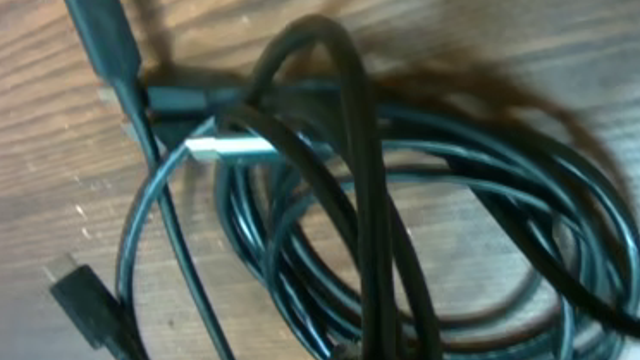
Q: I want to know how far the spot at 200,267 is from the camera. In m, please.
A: I'd estimate 0.213 meters.
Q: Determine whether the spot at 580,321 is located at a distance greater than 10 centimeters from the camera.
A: yes
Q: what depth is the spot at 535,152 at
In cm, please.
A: 13.2 centimeters from the camera.
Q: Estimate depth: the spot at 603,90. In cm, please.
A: Depth: 12.5 centimeters.
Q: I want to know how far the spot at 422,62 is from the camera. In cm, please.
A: 14.0 centimeters from the camera.
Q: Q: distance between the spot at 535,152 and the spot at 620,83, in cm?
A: Best guess: 2.5 centimeters.
